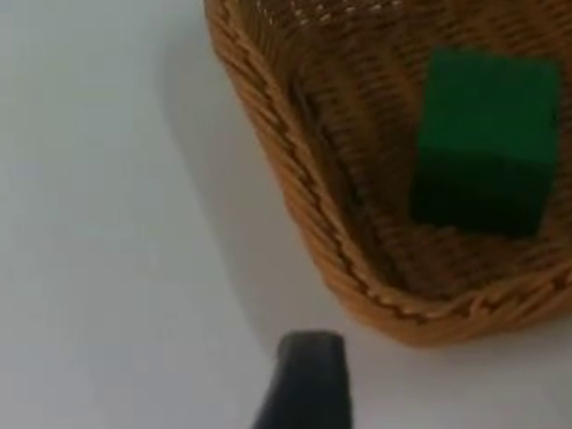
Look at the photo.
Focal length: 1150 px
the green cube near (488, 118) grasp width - 48 mm
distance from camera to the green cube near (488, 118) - 413 mm
